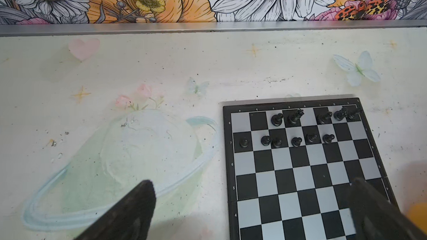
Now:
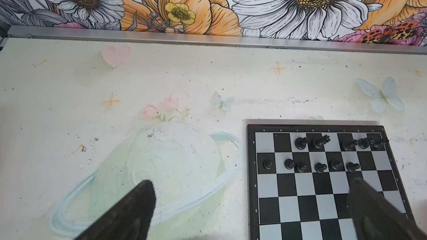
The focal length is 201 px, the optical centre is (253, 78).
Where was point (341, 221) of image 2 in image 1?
[318, 190]
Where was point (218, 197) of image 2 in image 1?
[195, 179]
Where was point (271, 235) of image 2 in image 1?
[249, 209]
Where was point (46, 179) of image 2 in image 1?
[15, 176]
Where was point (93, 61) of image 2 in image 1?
[59, 56]
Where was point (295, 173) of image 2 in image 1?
[272, 149]
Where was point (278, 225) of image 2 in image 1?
[256, 200]
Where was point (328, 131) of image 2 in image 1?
[304, 106]
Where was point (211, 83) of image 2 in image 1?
[185, 69]
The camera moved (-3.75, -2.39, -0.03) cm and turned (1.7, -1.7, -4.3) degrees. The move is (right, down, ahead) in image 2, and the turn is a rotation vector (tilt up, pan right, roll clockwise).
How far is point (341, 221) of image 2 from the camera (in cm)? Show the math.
Match in image 1: (318, 190)
Lens distortion: small, but non-square pixels can throw off triangulation
Depth ~ 31.8 cm
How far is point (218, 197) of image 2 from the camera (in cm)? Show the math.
Match in image 1: (195, 179)
Lens distortion: small, but non-square pixels can throw off triangulation
Depth ~ 32.0 cm
